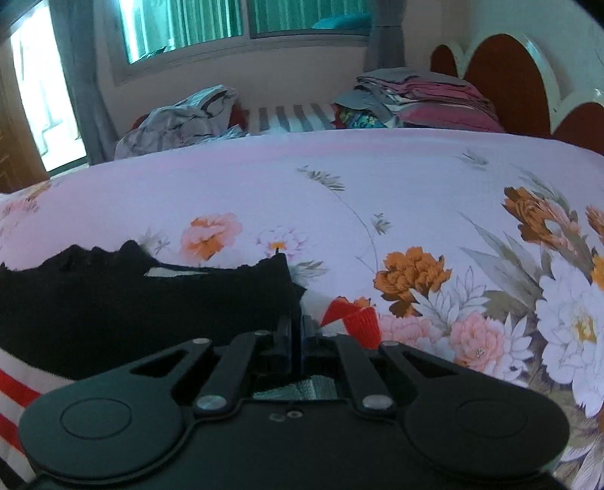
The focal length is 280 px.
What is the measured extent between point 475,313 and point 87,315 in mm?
287

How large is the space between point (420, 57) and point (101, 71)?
2088 millimetres

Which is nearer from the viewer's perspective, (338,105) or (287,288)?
(287,288)

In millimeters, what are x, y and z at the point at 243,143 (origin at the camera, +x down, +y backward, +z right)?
(-163, -376, -80)

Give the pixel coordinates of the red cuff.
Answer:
(359, 320)

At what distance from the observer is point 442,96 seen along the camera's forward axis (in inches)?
29.21

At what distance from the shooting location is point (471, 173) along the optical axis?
29.7 cm

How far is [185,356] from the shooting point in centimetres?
7.7

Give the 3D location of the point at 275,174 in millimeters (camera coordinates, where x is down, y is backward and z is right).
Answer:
(-93, -308, -26)

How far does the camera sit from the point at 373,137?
37.0 cm

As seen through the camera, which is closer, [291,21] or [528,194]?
[528,194]

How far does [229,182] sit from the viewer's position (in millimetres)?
304

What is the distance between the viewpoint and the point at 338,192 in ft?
0.903

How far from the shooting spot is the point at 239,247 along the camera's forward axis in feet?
0.752

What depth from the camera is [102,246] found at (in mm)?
241

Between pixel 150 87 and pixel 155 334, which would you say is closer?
pixel 155 334

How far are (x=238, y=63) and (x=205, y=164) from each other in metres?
1.466

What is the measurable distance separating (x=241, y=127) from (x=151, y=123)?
1.411 feet
